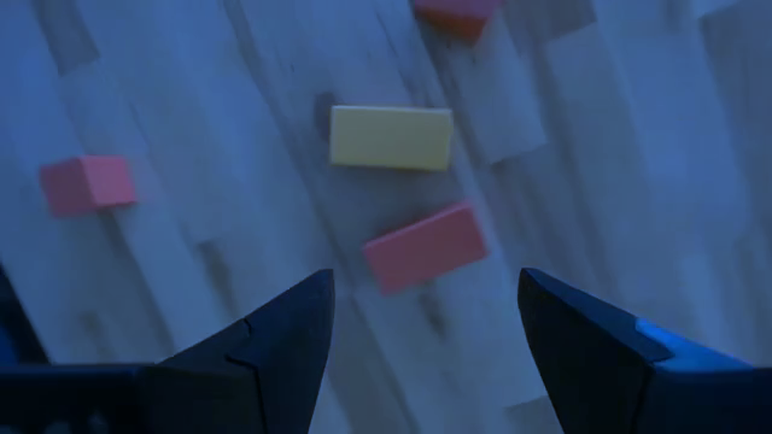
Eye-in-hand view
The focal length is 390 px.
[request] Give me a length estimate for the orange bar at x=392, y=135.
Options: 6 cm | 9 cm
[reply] 6 cm
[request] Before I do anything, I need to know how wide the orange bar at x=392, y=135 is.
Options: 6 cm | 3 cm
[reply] 3 cm
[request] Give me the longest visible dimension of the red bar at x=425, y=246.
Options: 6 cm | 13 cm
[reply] 6 cm
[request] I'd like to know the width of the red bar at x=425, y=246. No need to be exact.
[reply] 3 cm
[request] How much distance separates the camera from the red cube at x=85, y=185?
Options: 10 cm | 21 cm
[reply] 21 cm
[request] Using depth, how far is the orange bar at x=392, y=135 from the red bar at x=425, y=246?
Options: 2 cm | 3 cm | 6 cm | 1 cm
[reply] 6 cm
